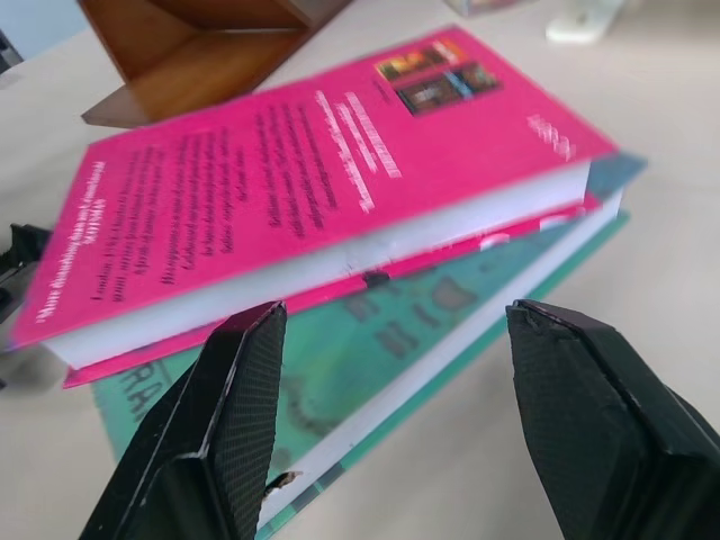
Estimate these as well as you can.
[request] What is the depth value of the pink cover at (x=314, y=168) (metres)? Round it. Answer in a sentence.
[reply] The pink cover at (x=314, y=168) is at a depth of 0.19 metres.
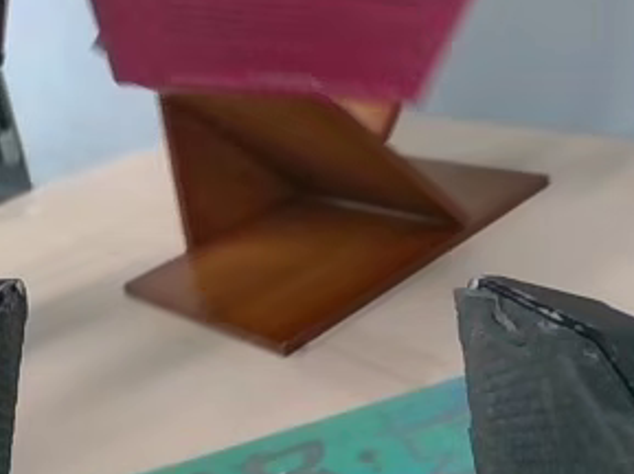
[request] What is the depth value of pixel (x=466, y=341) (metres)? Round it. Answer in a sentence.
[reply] Pixel (x=466, y=341) is at a depth of 0.11 metres.
